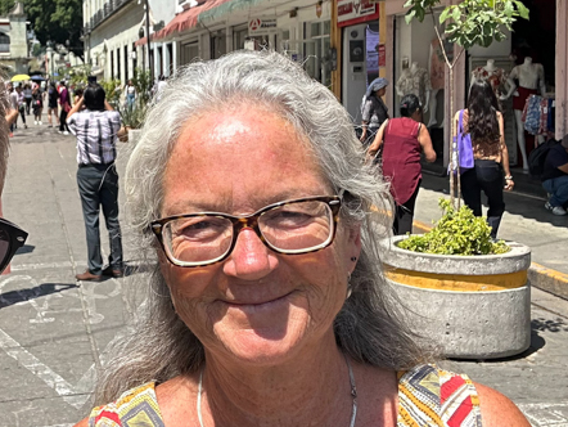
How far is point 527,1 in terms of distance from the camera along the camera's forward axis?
42.2ft

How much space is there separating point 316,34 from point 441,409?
19225 mm

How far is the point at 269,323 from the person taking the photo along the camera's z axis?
150cm

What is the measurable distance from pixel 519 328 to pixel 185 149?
4531 millimetres

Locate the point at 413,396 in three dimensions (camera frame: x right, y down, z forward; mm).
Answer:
(231, 336, 1662)

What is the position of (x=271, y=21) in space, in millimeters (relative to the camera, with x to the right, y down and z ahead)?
(-346, -5288, 23042)

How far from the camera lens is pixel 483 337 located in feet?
18.4

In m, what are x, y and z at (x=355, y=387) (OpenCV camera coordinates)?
(0.13, 0.33, 1.69)

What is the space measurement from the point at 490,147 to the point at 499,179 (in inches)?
12.3

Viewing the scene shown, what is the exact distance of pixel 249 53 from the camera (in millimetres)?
1764

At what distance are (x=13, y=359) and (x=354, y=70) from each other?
13732 millimetres

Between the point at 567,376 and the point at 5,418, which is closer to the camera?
the point at 5,418

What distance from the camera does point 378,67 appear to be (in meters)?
16.6

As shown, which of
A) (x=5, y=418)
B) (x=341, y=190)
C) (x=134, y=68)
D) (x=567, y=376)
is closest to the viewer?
(x=341, y=190)

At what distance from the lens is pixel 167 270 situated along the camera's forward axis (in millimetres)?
1569

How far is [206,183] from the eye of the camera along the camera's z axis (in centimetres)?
152

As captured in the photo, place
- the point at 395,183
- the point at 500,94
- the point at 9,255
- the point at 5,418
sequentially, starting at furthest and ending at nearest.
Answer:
the point at 500,94, the point at 395,183, the point at 5,418, the point at 9,255

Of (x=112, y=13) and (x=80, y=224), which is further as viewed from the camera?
(x=112, y=13)

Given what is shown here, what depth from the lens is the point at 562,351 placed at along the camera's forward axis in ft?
19.4

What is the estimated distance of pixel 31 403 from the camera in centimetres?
464

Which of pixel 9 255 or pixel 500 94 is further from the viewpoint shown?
pixel 500 94

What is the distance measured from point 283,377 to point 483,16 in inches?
237

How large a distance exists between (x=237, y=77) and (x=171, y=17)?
34761 mm
